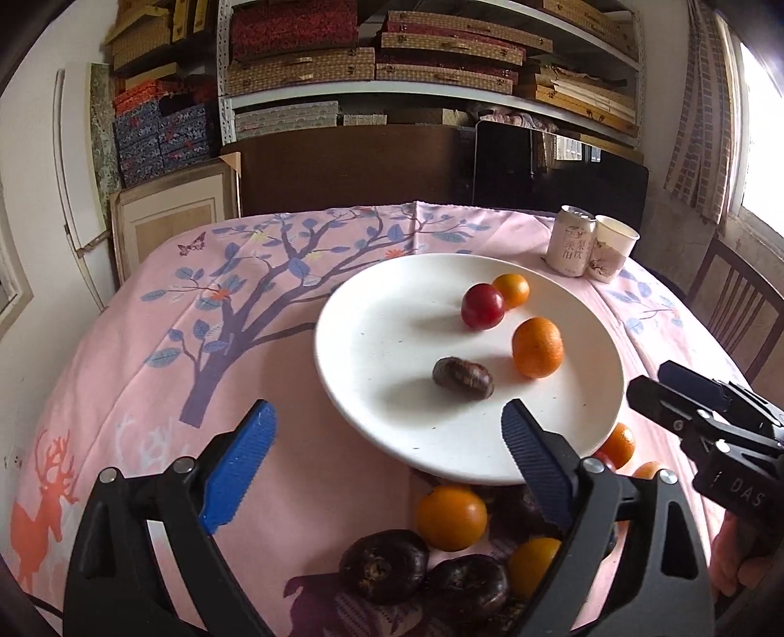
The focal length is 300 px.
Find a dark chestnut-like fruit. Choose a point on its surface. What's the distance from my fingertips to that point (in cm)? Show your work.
Where the fingertips would meet: at (387, 400), depth ≈ 13.1 cm
Dark chestnut-like fruit: at (463, 378), depth ≈ 19.4 cm
Ahead = object depth − fingertip depth = 19.4 − 13.1 = 6.3 cm
Right of the fingertips ≈ 5.1 cm
Down from the fingertips ≈ 0.2 cm
Total distance = √(ahead² + right² + down²) = √(6.3² + 5.1² + 0.2²) = 8.1 cm
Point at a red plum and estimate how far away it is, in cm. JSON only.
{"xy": [483, 306], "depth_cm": 24.6}
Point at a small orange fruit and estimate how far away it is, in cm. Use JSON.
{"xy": [511, 290], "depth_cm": 27.6}
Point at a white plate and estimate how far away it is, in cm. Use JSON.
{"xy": [373, 343], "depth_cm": 25.1}
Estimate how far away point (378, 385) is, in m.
0.217
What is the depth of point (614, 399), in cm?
16.8
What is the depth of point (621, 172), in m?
0.919
